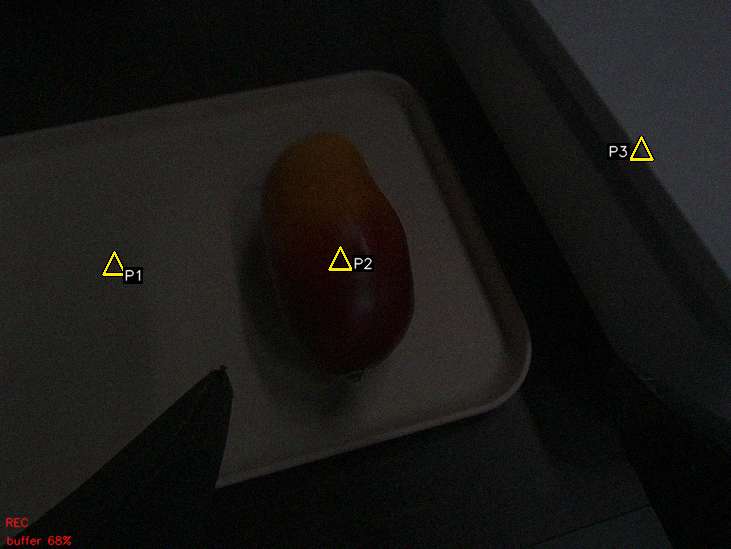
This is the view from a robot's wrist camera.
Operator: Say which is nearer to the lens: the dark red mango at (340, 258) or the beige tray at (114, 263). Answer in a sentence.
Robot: It's the dark red mango.
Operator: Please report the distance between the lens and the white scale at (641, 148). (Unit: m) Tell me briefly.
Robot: Maybe 0.159 m.
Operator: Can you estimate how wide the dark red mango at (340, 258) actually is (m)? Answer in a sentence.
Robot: That'd be about 0.057 m.
